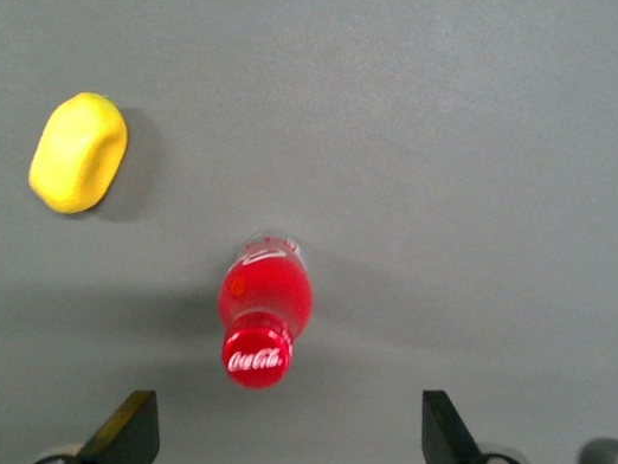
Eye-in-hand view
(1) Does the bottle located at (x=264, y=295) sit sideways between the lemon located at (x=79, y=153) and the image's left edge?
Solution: no
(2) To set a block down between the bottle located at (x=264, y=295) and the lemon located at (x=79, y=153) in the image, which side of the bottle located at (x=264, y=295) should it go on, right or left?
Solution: left
